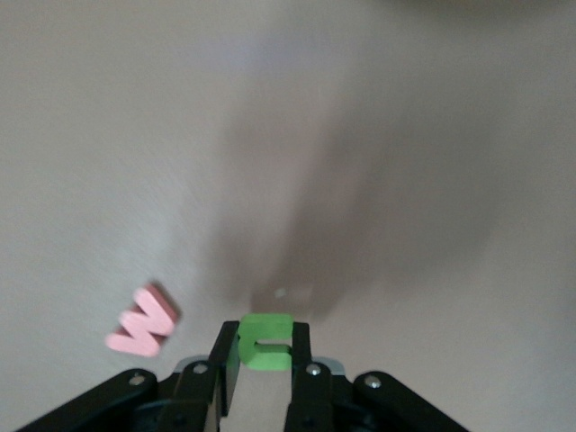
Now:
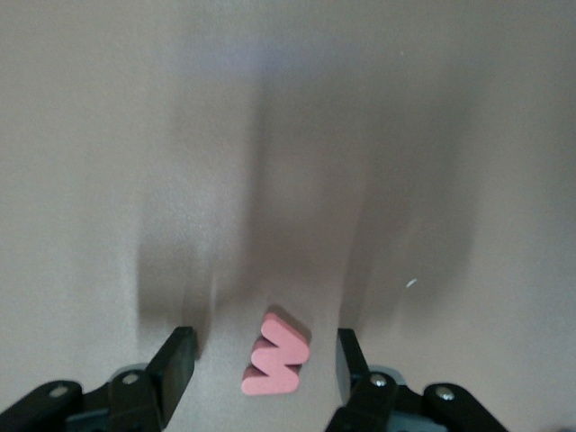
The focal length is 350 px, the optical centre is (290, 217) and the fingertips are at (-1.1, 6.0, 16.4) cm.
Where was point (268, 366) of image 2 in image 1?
[134, 329]
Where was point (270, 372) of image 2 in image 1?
[135, 334]
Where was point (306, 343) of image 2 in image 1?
[173, 319]
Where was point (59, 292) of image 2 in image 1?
out of view
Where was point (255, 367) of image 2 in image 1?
[123, 327]
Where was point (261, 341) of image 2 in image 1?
[133, 306]
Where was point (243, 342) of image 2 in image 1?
[120, 304]
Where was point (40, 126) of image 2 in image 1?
out of view
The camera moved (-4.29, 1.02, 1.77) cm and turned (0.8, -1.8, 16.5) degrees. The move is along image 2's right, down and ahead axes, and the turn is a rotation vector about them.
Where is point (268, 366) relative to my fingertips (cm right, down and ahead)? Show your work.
Match in image 1: (134, 329)
Lens distortion: small
Corrected for the turn = (134, 329) rotated by (-0.8, 1.8, -16.5) degrees = (185, 371)
Parallax in x = 185 - 268 = -83 px
Pixels from centre = 185 - 290 = -105 px
Depth = (focal length × move right - pixels from centre × move ahead) / parallax = (350 × (-4.29) - (-105) × 1.77) / (-83) = (-1501.5 - (-185.85)) / (-83) = -1315.65 / (-83) = 15.9 cm
Right of the camera = (x - centre x) × depth / focal length = (268 - 290) × 15.9 / 350 = -1.0 cm
Down from the camera = (y - centre y) × depth / focal length = (366 - 217) × 15.9 / 350 = 6.8 cm
Offset = (right, down, depth) - fingertips = (-1.0, 6.8, 15.9) - (-1.1, 6.0, 16.4) = (0.1, 0.8, -0.5) cm
Between the fingers? yes
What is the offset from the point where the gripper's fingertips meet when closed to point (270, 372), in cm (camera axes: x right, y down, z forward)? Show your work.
Match in image 1: (135, 334)
Lens distortion: small
Corrected for the turn = (135, 334) rotated by (-0.8, 1.8, -16.5) degrees = (187, 375)
Parallax in x = 187 - 270 = -83 px
Pixels from centre = 187 - 290 = -103 px
Depth = (focal length × move right - pixels from centre × move ahead) / parallax = (350 × (-4.29) - (-103) × 1.77) / (-83) = (-1501.5 - (-182.31)) / (-83) = -1319.19 / (-83) = 15.9 cm
Right of the camera = (x - centre x) × depth / focal length = (270 - 290) × 15.9 / 350 = -0.9 cm
Down from the camera = (y - centre y) × depth / focal length = (372 - 217) × 15.9 / 350 = 7.0 cm
Offset = (right, down, depth) - fingertips = (-0.9, 7.0, 15.9) - (-1.1, 6.0, 16.4) = (0.2, 1.0, -0.5) cm
Between the fingers? maybe
